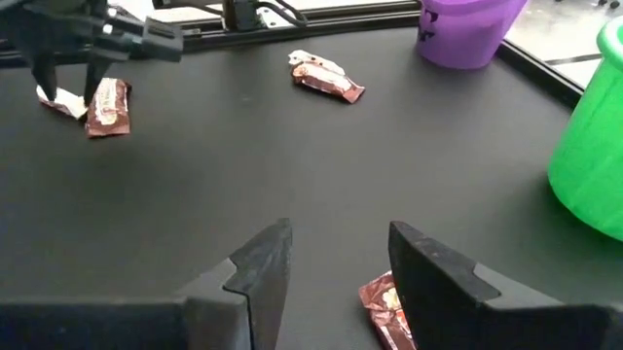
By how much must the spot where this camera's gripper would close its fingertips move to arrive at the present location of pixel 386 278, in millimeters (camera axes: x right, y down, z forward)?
(40, 51, 107)

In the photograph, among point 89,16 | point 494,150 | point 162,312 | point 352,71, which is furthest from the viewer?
point 352,71

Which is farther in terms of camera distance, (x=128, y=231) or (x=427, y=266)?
(x=128, y=231)

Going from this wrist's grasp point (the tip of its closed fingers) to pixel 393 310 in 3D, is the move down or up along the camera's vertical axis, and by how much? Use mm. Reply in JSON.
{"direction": "down", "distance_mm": 67}

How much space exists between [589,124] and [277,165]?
26.0 cm

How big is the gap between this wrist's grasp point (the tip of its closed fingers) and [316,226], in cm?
16.0

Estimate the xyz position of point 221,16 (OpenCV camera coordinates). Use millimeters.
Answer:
(-150, -262, 511)

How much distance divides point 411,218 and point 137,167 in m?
0.263

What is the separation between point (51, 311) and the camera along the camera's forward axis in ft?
0.115

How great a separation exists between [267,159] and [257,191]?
0.134 feet

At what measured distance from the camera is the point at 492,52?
0.447m

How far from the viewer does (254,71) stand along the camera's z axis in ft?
1.431

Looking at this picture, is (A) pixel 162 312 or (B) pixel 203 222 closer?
(A) pixel 162 312

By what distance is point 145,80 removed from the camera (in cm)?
41.6

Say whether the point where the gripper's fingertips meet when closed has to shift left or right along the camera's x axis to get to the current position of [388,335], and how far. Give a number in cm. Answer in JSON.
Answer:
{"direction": "right", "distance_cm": 3.6}

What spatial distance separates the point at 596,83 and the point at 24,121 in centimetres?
55.1

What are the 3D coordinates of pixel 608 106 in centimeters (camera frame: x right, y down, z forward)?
(20.9, -5.0, 22.2)

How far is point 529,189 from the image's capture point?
11.76 inches

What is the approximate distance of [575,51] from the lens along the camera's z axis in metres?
2.460

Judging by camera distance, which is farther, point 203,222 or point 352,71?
point 352,71

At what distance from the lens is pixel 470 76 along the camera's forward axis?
17.37 inches

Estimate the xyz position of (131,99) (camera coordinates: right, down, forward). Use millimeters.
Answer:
(-224, -95, 386)

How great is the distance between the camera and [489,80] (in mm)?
436

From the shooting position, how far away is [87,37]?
0.765 ft

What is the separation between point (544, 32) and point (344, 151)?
3292 mm

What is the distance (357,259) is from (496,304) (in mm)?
195

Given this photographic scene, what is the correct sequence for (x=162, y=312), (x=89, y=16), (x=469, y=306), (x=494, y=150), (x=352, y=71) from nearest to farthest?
(x=162, y=312)
(x=469, y=306)
(x=89, y=16)
(x=494, y=150)
(x=352, y=71)
